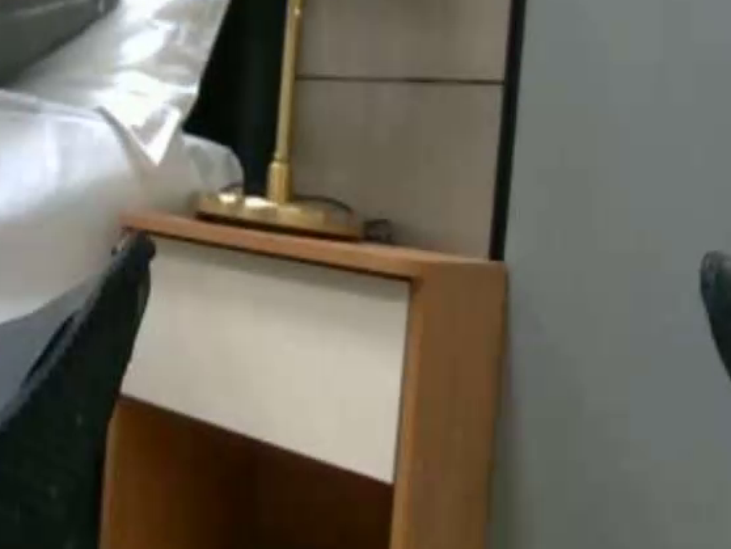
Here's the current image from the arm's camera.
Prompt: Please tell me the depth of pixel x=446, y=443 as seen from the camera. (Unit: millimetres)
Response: about 657 millimetres

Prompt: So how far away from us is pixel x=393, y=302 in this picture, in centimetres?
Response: about 56.5 centimetres

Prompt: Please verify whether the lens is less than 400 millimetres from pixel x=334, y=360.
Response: no

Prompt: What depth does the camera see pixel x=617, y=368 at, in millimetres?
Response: about 761 millimetres

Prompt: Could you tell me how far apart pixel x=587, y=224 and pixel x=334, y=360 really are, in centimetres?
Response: about 37.1 centimetres

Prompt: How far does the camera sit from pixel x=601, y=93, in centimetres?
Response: about 77.1 centimetres

